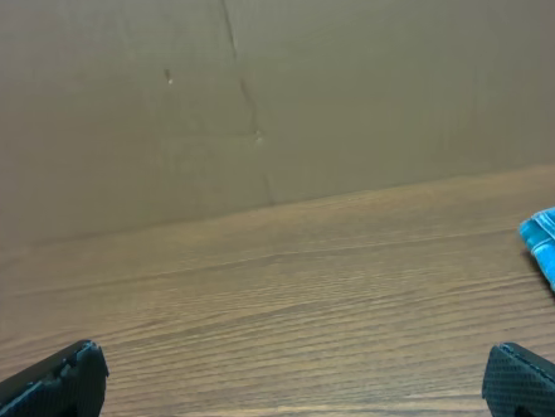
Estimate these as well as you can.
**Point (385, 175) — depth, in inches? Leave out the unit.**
23.8

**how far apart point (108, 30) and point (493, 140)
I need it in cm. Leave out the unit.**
55.0

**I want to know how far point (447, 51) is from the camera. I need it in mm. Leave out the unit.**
522

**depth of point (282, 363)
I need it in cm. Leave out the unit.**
34.5

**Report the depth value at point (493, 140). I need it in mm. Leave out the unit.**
565

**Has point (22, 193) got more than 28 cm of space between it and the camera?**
Yes

